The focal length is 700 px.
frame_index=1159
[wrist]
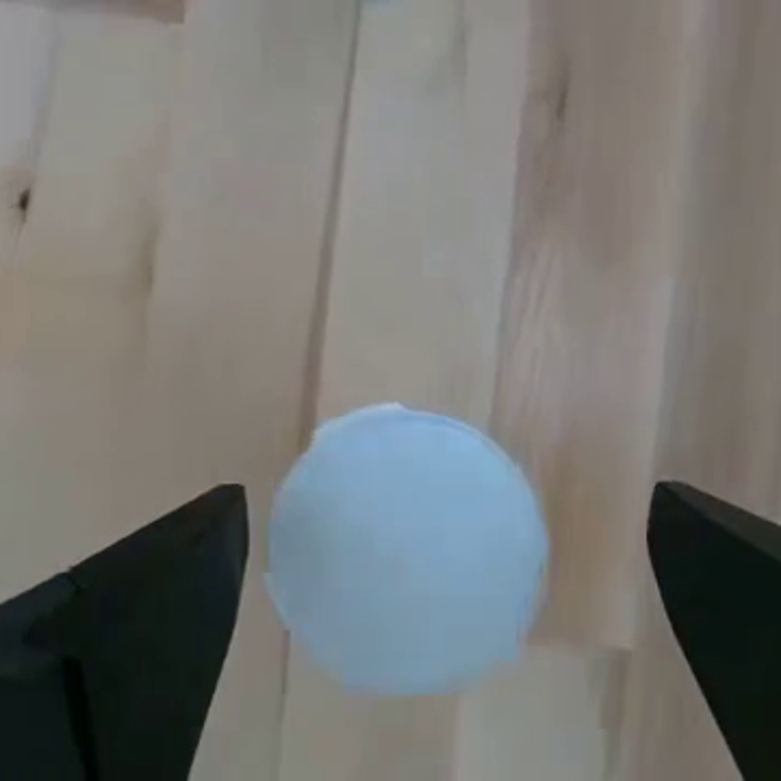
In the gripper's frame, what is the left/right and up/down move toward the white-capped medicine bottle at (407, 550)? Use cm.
0.8 cm to the left and 0.6 cm down, then it's aligned.

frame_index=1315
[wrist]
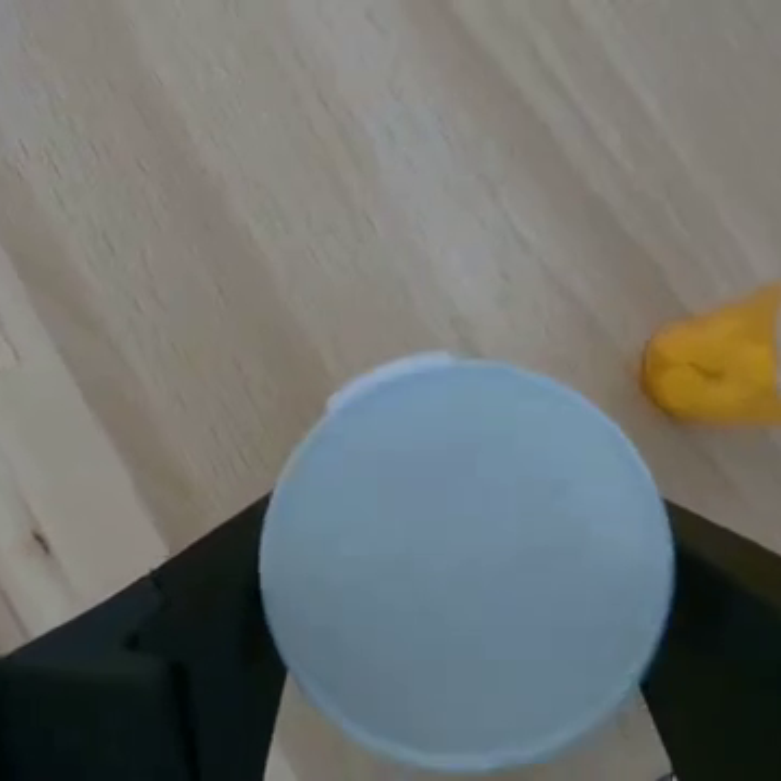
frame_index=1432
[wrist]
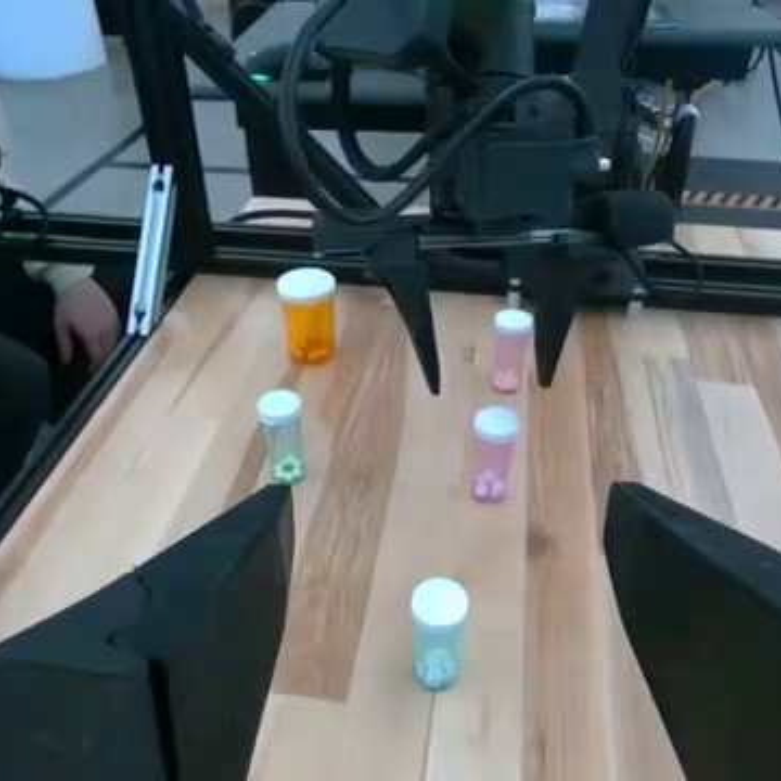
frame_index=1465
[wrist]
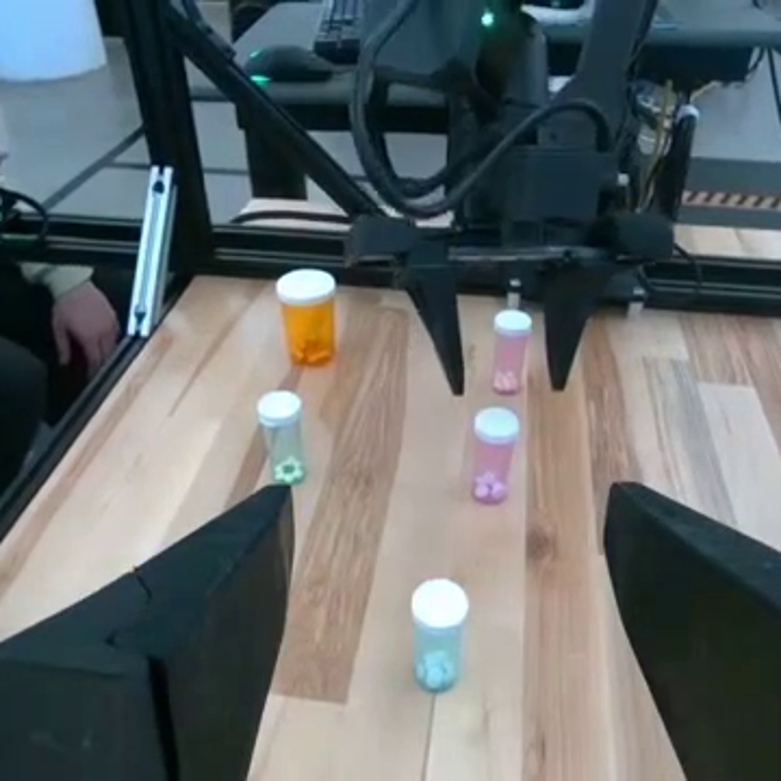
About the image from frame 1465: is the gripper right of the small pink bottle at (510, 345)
no

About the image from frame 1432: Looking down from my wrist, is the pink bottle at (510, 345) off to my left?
no

